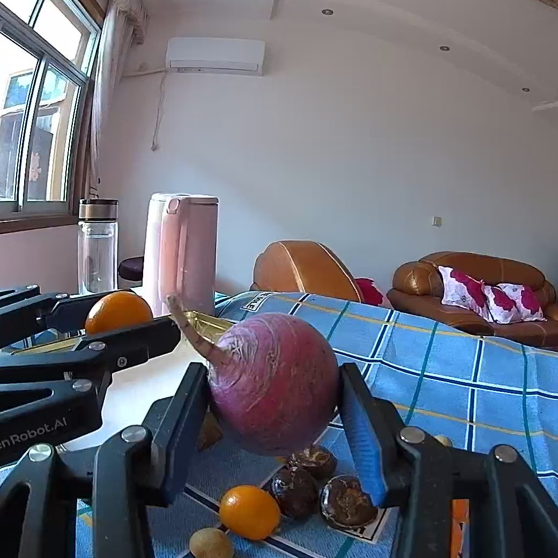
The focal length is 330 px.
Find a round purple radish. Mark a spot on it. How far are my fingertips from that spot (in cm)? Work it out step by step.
Where the fingertips would meet: pixel (273, 375), depth ≈ 12.9 cm
Round purple radish: pixel (273, 370), depth ≈ 9.5 cm
Forward = object depth − fingertip depth = 9.5 − 12.9 = -3.4 cm
Right of the fingertips ≈ 0.0 cm
Down from the fingertips ≈ -1.1 cm
Straight-line distance = √(forward² + right² + down²) = √((-3.4)² + 0.0² + (-1.1)²) = 3.6 cm
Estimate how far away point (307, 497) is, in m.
0.191
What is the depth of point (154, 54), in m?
2.136
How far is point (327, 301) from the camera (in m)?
0.561
